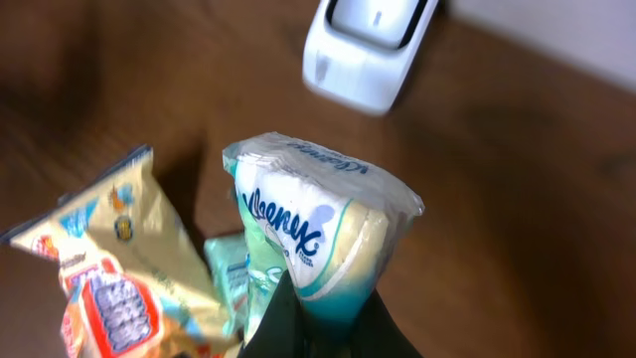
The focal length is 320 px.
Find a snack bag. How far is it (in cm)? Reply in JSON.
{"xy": [226, 249], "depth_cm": 26.2}
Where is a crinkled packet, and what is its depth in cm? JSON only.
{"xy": [146, 311], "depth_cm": 24.6}
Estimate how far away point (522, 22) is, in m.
0.317
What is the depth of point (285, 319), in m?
0.064
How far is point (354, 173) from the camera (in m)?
0.085
